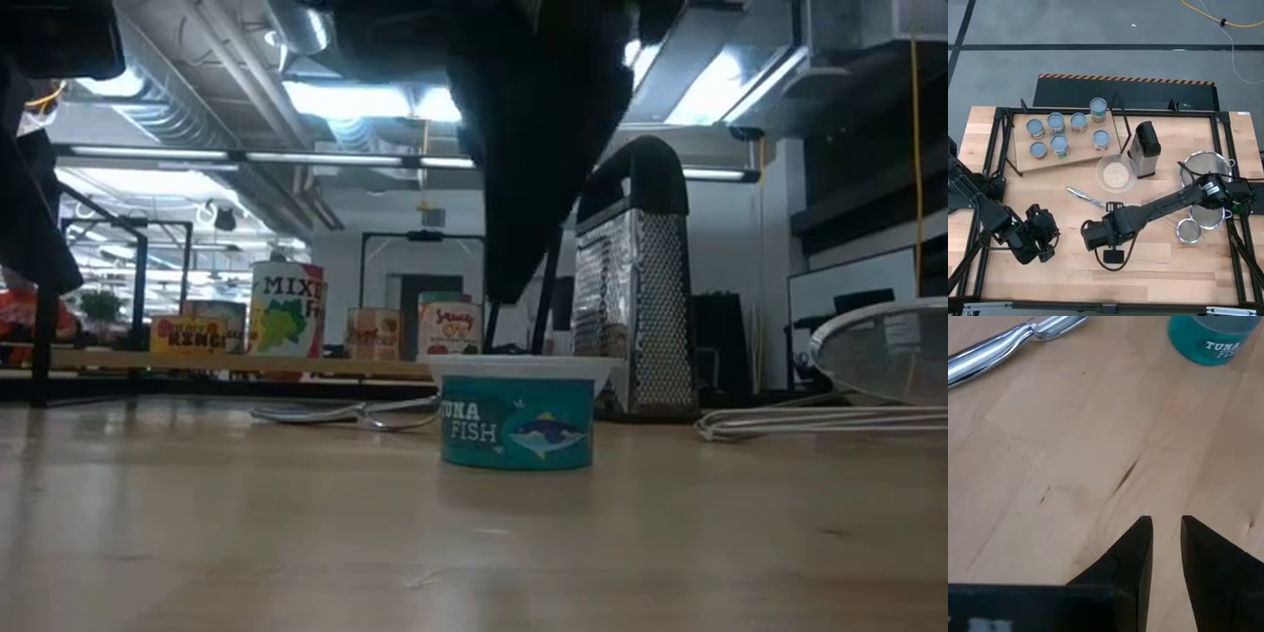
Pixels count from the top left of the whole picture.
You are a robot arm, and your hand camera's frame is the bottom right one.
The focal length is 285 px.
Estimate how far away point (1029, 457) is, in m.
0.176
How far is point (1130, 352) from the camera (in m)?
0.215
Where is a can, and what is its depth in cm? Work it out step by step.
Pixel: (1215, 337)
Opposite edges: (1170, 340), (1245, 340)
Size in the image = 1245 − 1170 = 75 px
Real size ≈ 5.6 cm
Distance from the camera = focal length × real size / size in the image = 285 × 5.6 / 75 = 21.3 cm
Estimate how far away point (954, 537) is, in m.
0.154
